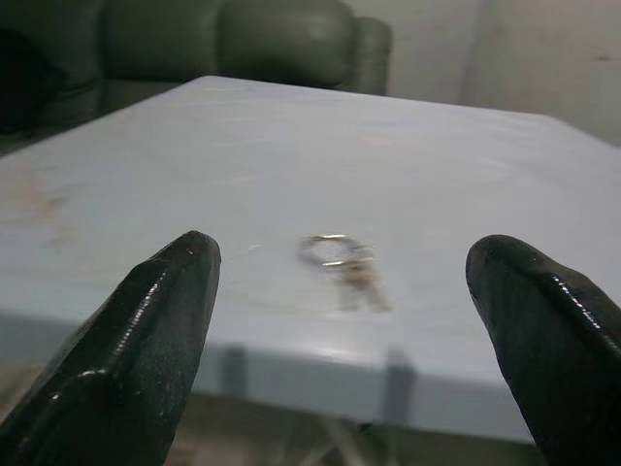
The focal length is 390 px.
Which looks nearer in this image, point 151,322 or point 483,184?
point 151,322

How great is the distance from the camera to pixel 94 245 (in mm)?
265

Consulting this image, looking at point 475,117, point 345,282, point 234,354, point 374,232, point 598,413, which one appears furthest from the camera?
point 475,117

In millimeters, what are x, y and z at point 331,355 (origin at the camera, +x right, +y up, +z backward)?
(10, -65, -198)

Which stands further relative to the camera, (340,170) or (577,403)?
(340,170)

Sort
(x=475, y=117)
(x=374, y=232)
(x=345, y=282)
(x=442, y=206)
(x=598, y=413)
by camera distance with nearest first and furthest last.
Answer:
(x=598, y=413), (x=345, y=282), (x=374, y=232), (x=442, y=206), (x=475, y=117)

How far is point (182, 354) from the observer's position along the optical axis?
0.250 ft

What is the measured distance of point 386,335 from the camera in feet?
0.704

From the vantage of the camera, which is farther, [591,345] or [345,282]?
[345,282]

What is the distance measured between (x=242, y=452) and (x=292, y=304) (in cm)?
78.1

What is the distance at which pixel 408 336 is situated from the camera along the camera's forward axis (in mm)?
216

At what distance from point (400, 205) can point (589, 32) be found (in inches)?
34.65

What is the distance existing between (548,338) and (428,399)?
14.7 cm

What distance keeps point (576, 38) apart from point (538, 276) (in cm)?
115.2

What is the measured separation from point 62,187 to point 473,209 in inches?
14.64

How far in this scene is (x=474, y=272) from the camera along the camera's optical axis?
100 mm

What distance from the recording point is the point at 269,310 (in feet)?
0.736

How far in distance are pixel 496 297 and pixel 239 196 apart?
0.957ft

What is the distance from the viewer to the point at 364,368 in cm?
19.6

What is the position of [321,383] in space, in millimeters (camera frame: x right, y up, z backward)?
(6, -80, -201)

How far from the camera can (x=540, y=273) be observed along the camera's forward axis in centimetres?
7.5

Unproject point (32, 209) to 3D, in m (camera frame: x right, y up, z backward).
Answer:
(-0.211, 0.013, -0.298)

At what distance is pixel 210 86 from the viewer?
0.843m
